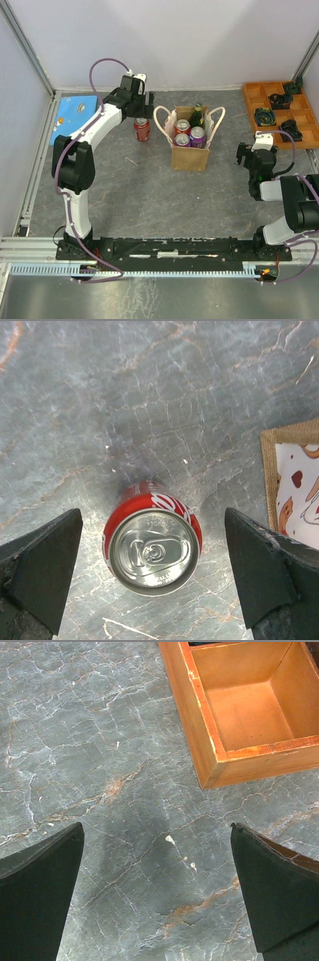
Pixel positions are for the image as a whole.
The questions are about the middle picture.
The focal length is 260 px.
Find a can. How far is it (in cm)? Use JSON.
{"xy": [152, 548], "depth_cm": 15.3}
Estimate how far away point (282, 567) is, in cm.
8.1
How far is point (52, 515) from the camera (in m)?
0.259
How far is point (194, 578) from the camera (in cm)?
27.7
